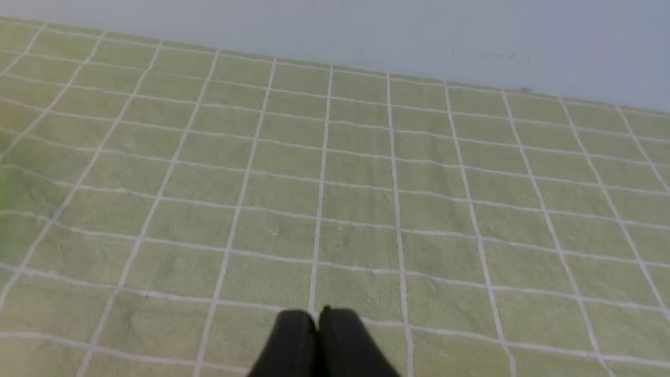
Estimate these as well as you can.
Please report the distance between the lens and point (553, 173). No need to be exact. Spell it out. Nineteen inches.
Where along the depth axis is point (307, 301), counting from the camera? No need to be exact. Spell it out. Fourteen inches.
Need to know the nearer one: point (513, 254) or point (489, 359). Point (489, 359).
